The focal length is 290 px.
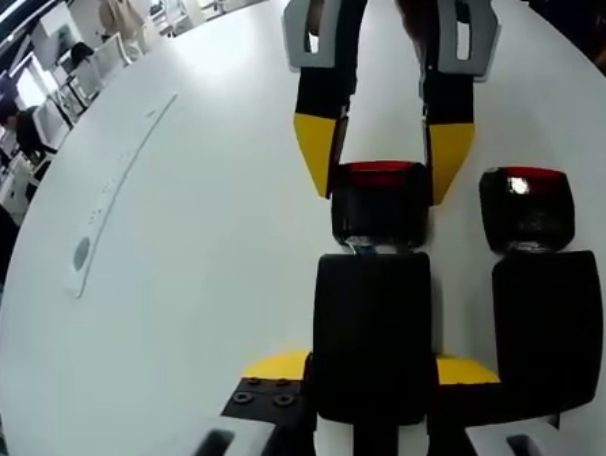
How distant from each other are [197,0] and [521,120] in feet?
12.656

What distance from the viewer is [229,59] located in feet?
1.193

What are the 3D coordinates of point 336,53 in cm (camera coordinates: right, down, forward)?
(1.1, -7.7, 11.0)

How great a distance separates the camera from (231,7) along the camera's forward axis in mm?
2589

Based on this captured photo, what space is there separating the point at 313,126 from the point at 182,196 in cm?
14.4

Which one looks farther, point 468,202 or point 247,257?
point 247,257

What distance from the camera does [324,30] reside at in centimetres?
10.5

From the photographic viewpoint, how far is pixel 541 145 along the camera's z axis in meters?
0.144

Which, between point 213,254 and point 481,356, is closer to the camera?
point 481,356

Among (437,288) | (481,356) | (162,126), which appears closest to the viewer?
(481,356)

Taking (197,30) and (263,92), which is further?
(197,30)

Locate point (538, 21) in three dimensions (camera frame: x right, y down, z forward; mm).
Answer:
(346, -333, 243)

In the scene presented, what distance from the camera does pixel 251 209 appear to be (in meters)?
0.191

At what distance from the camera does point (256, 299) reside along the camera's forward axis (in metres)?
0.157

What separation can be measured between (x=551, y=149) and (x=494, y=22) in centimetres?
12.0

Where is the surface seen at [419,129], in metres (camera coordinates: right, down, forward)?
(0.081, -0.070, 0.183)

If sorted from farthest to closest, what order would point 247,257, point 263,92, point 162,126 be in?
1. point 162,126
2. point 263,92
3. point 247,257

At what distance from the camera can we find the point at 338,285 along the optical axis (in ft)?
0.355

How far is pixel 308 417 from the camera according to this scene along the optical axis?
7.5cm

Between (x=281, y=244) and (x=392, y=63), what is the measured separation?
0.687ft

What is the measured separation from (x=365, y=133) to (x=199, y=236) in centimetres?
13.9

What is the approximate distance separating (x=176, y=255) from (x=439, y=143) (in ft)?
0.597

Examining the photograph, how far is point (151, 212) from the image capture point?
23.0 cm
